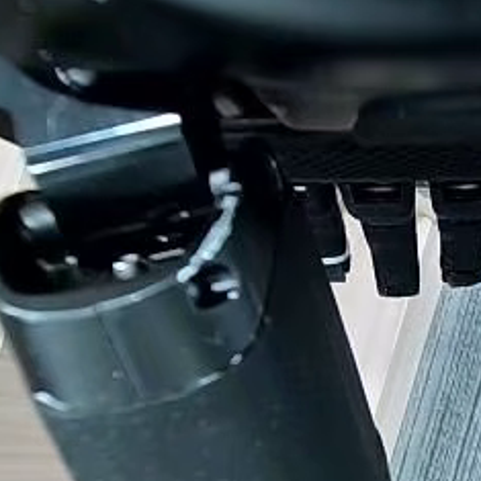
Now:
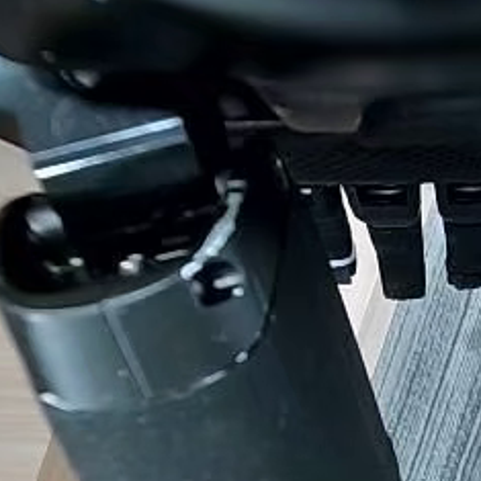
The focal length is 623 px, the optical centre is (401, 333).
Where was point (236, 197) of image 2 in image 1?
on the gripper
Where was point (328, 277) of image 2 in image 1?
on the gripper
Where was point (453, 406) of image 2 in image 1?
out of view
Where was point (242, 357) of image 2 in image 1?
on the gripper
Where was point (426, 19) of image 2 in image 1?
on the gripper
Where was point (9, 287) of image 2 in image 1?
on the gripper
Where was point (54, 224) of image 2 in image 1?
on the gripper
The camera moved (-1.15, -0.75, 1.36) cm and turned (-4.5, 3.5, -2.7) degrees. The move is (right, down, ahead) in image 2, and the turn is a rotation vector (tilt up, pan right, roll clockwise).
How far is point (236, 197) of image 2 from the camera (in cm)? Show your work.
Same point in image 1: it moves with the camera, so can't triangulate
Estimated depth: about 5.8 cm
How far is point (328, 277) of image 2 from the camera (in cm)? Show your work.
Same point in image 1: it moves with the camera, so can't triangulate
Estimated depth: about 6.9 cm
